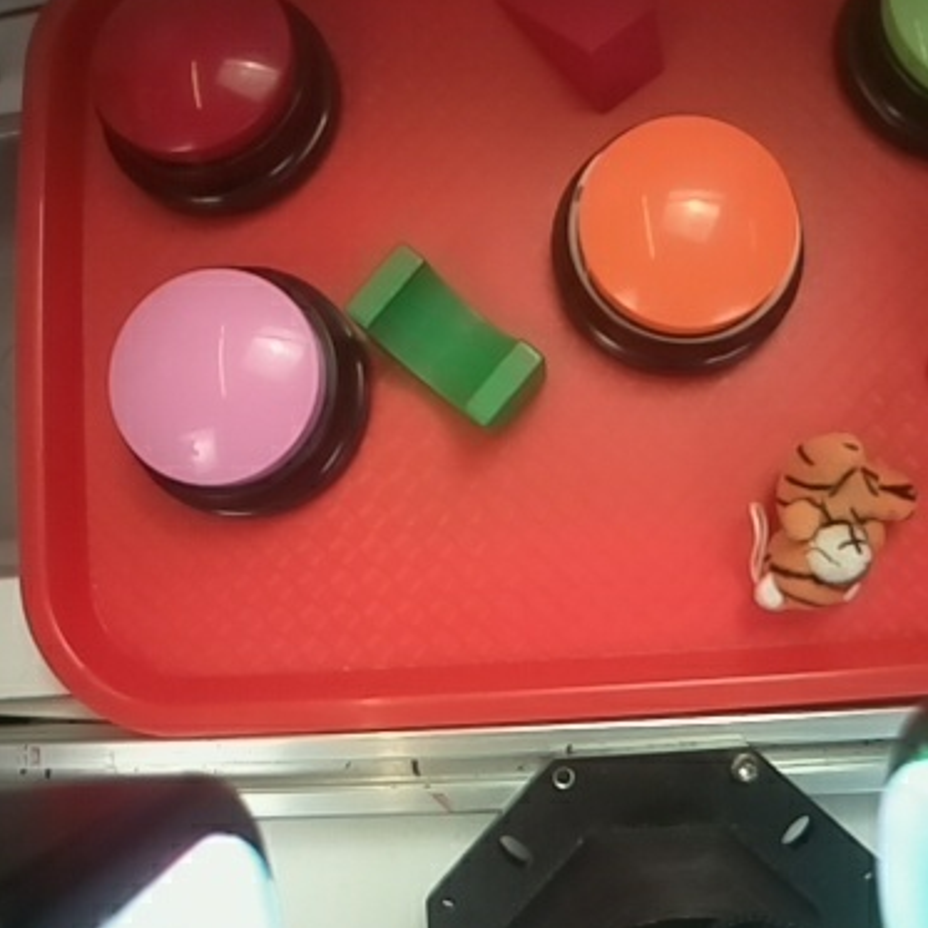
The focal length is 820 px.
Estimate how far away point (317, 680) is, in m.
0.284
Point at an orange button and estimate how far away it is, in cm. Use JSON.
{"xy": [685, 227], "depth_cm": 25.9}
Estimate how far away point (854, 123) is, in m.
0.298
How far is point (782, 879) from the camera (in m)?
0.257
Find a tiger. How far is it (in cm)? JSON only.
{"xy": [837, 523], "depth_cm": 26.2}
